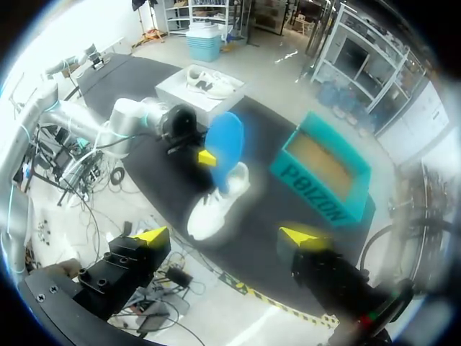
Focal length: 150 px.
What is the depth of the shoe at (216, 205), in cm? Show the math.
Real size: about 28.4 cm
Opposite edges: (194, 239), (244, 164)
Size in the image = sqrt((244 - 194)^2 + (239 - 164)^2) = 90 px
Distance = focal length * real size / size in the image = 150 * 28.4 / 90 = 47.3 cm
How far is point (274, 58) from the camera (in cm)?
237.0
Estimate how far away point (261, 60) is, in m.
2.302
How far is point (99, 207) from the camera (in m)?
1.210
